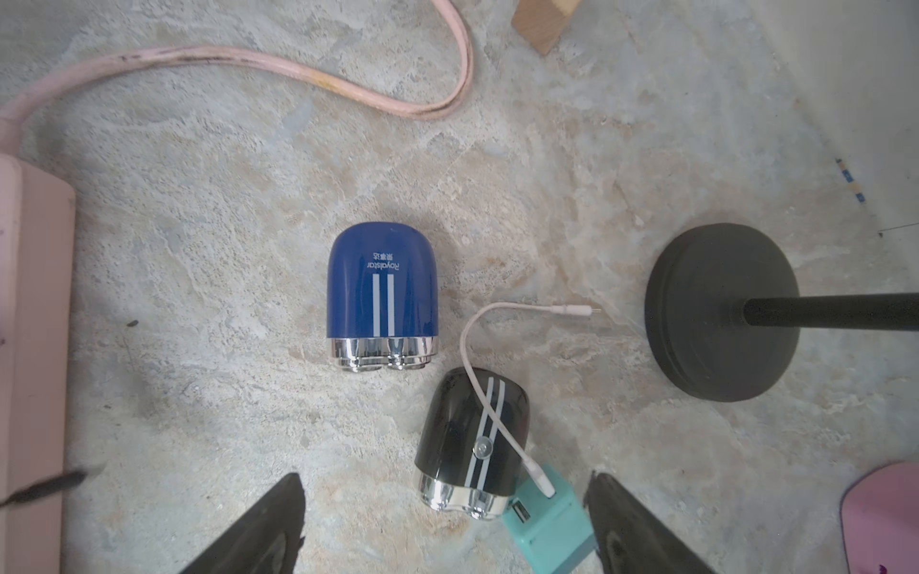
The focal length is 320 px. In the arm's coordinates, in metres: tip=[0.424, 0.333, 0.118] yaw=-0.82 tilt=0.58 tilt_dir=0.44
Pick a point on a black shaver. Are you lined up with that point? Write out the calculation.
Black shaver: pixel (473, 437)
Spot straight below the gripper: (414, 411)
Gap right in the picture: about 0.026 m
Gap up in the picture: about -0.005 m
Picture right, in the arm's axes = (cos(yaw), sin(yaw)) = (cos(-0.82), sin(-0.82)) = (0.682, -0.731)
Picture up, in the arm's axes = (-sin(yaw), cos(yaw)) = (0.731, 0.682)
Move = gap right * picture right + gap up * picture up = 0.026 * (0.682, -0.731) + (-0.005) * (0.731, 0.682) = (0.014, -0.022) m
New position = tip + move = (0.424, 0.333) + (0.014, -0.022) = (0.438, 0.311) m
Distance to move = sqrt(0.014^2 + (-0.022)^2) = 0.026 m
Lined up (within 0.02 m)? 0.026 >= 0.02, so no
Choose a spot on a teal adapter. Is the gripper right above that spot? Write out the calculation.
Teal adapter: pixel (547, 522)
Spot straight below the gripper: (414, 411)
Gap right in the picture: about 0.067 m
Gap up in the picture: about -0.047 m
Picture right, in the arm's axes = (cos(yaw), sin(yaw)) = (cos(-0.82), sin(-0.82)) = (0.682, -0.731)
Picture up, in the arm's axes = (-sin(yaw), cos(yaw)) = (0.731, 0.682)
Move = gap right * picture right + gap up * picture up = 0.067 * (0.682, -0.731) + (-0.047) * (0.731, 0.682) = (0.011, -0.081) m
New position = tip + move = (0.424, 0.333) + (0.011, -0.081) = (0.435, 0.252) m
Distance to move = sqrt(0.011^2 + (-0.081)^2) = 0.082 m
Lined up (within 0.02 m)? 0.082 >= 0.02, so no
